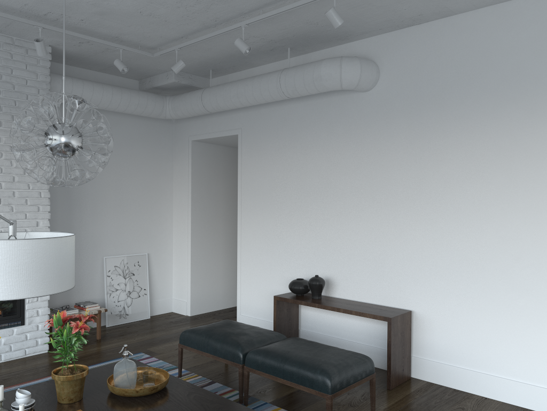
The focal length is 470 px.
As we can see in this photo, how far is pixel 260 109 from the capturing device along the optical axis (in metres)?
5.67

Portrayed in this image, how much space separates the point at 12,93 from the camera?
4.70 m

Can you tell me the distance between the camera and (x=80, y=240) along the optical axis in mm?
5845

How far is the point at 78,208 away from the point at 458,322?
14.6ft

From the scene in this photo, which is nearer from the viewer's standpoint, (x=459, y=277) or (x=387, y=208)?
(x=459, y=277)

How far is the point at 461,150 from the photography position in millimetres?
4062

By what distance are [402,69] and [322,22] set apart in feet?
2.84

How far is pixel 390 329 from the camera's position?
4.05m

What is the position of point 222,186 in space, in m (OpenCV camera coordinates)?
(-0.76, -0.28, 7.02)

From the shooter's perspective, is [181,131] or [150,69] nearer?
[150,69]

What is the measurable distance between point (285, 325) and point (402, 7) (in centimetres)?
326

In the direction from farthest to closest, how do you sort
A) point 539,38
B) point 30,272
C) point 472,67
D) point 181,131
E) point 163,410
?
point 181,131 > point 472,67 > point 539,38 > point 163,410 > point 30,272

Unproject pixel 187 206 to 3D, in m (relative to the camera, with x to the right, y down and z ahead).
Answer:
(-1.20, 0.02, 6.63)

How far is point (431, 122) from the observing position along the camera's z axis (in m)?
4.24

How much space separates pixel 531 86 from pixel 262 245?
3232mm

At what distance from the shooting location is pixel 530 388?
368cm

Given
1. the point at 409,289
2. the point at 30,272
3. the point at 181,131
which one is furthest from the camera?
the point at 181,131

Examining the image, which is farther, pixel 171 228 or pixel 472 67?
pixel 171 228

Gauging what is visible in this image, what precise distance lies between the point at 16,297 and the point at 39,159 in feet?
3.92

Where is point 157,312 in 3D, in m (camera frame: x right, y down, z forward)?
(-1.63, 1.50, 6.66)

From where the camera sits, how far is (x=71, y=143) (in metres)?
2.73

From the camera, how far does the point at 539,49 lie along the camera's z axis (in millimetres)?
3656

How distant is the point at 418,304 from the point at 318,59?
8.94ft
